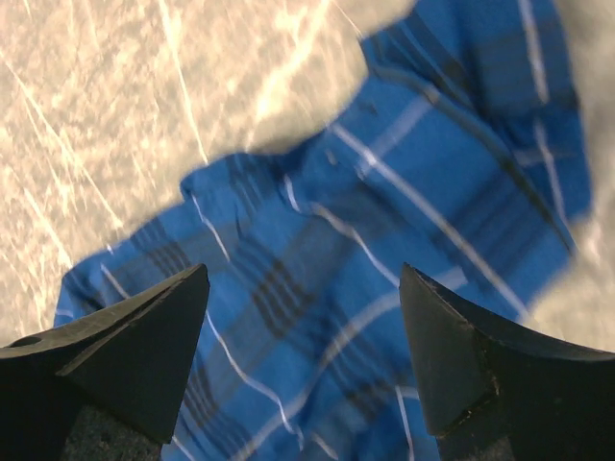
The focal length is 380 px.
Prompt: What's the sideways correction so the jaws line up with the blue cloth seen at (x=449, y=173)? [meters] Answer in a sentence.
Response: Centering the tool tip on the blue cloth calls for a sideways translation of 0.066 meters to the right.

Prompt: Question for the scene: gripper goes 0.021 meters ahead in its facing direction — is the blue cloth still beyond it? Return a boolean.
Response: True

